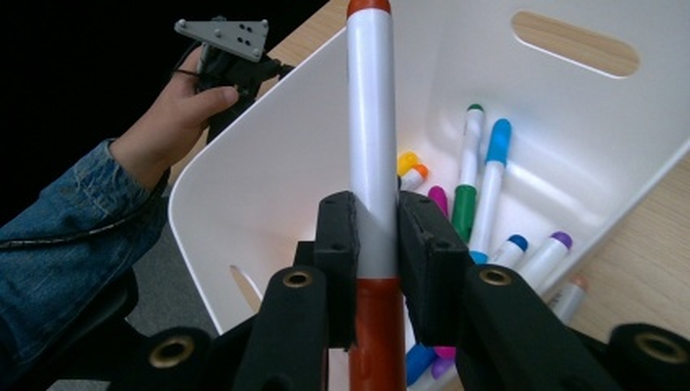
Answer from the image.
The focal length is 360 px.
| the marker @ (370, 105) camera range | 93 mm |
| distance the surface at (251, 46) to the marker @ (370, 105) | 267 mm |
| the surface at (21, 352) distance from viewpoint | 325 mm |
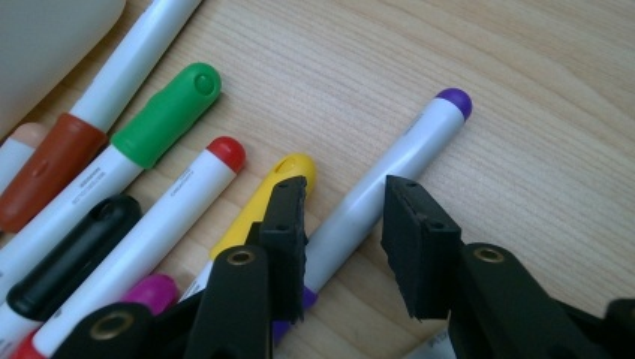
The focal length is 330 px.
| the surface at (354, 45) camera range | 142 mm |
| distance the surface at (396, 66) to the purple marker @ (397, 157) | 48 mm |
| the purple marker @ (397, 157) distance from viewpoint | 113 mm |
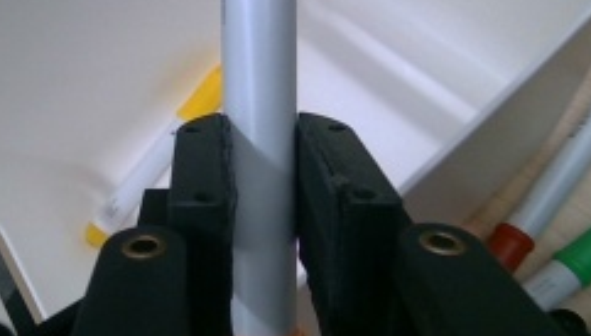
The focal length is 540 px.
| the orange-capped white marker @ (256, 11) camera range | 90 mm |
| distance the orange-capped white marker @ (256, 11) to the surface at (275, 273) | 45 mm |
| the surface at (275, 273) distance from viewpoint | 93 mm |
